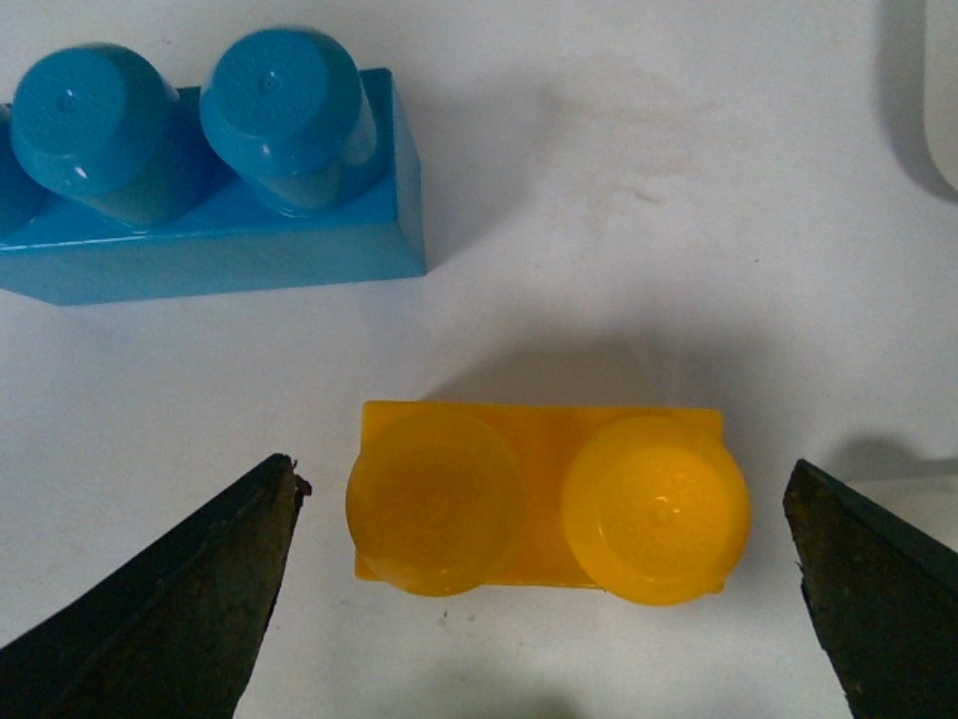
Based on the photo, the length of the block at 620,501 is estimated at 5.8 cm.
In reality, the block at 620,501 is 3.0 cm wide.
